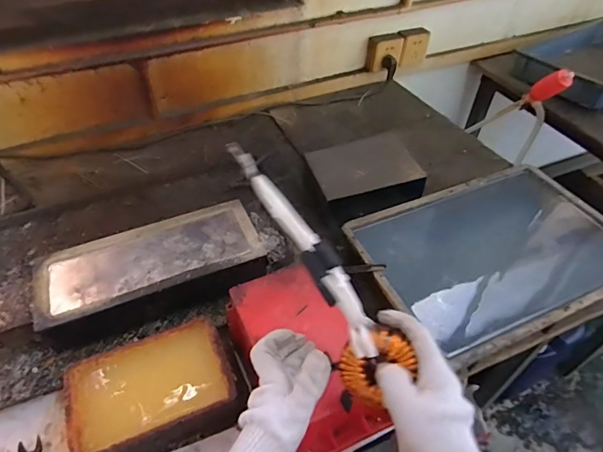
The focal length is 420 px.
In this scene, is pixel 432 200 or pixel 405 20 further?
pixel 405 20

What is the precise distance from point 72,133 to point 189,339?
0.680 m

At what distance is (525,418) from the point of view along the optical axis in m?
1.411

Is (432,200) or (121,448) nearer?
(121,448)

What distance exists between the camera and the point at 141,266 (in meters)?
0.638

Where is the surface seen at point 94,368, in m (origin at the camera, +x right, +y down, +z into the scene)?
(-0.276, 0.189, 0.546)

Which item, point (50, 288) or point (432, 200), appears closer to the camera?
point (50, 288)

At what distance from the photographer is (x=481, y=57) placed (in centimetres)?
139.2

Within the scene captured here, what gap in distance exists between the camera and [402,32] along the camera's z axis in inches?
46.37

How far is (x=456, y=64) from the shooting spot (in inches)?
53.78

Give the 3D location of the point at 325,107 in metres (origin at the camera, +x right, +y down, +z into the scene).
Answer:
(0.065, -0.318, 1.131)

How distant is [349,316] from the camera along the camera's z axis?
1.395ft

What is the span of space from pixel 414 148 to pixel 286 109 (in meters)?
0.359

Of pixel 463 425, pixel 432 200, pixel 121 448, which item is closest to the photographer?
pixel 463 425

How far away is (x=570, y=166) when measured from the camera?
2179mm

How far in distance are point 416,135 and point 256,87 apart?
43.1 centimetres

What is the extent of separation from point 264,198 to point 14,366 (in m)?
0.495

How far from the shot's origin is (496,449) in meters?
1.326

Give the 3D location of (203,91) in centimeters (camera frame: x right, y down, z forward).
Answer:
(-24.8, -34.0, 104.9)

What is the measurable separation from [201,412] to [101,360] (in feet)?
0.523

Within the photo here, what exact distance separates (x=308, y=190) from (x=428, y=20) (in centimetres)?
66.1

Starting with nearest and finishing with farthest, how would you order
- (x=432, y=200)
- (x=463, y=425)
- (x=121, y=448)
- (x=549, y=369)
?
(x=463, y=425) → (x=121, y=448) → (x=432, y=200) → (x=549, y=369)

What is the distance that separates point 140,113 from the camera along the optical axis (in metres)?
1.024
